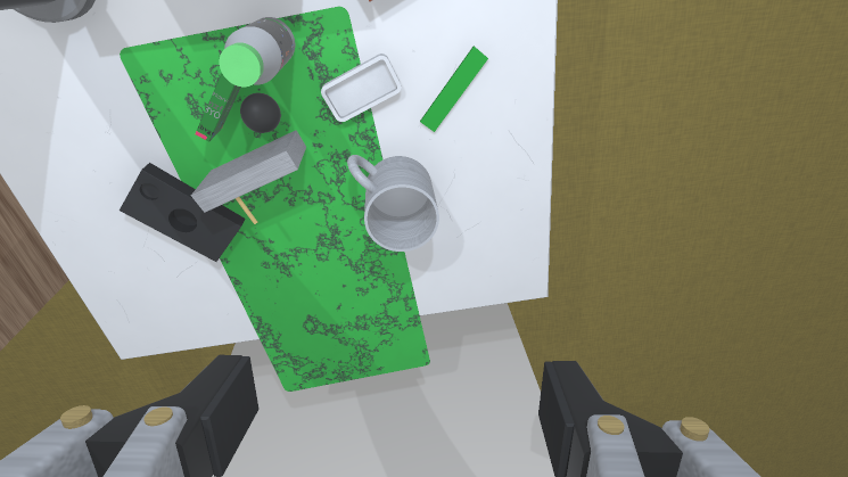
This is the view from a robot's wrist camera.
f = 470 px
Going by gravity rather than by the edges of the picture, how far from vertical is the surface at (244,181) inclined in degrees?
90
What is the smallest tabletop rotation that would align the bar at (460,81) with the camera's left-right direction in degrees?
54
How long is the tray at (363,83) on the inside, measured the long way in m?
0.071
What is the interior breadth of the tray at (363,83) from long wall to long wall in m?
0.033
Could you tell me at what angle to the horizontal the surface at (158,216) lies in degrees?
0
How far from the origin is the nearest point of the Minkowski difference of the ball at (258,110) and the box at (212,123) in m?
0.009
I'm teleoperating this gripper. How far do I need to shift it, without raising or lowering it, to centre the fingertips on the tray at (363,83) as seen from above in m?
0.038
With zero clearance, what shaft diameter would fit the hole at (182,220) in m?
0.031
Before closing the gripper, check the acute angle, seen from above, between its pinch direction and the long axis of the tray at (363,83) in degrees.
26
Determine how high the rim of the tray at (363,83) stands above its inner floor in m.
0.008
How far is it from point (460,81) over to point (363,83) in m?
0.104
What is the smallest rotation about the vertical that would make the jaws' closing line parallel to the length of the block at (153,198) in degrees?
40
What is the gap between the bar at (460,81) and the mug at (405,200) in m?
0.040
